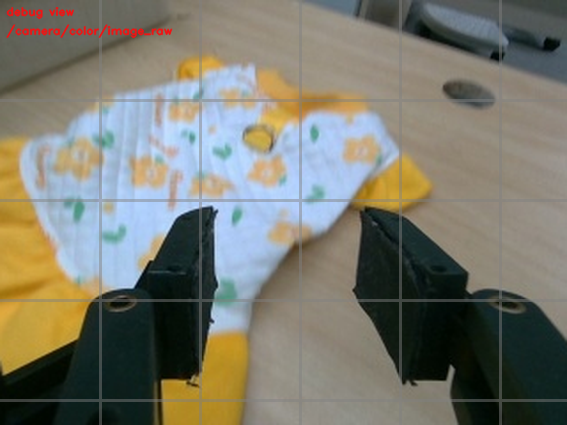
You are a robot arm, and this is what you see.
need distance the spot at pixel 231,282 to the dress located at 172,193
7.9 cm.

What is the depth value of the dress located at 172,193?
24.2 cm.

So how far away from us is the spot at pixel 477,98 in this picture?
38.4 cm.

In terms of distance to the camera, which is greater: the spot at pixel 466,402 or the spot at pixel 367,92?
The spot at pixel 367,92.

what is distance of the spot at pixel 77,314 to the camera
18.5 cm.

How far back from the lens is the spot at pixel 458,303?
7.2 cm.

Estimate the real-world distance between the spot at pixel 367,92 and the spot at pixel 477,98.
10.7 cm.

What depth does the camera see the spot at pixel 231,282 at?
19.7 cm.

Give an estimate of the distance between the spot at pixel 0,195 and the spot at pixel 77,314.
10.0 cm.

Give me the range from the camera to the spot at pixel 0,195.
22.2 cm.

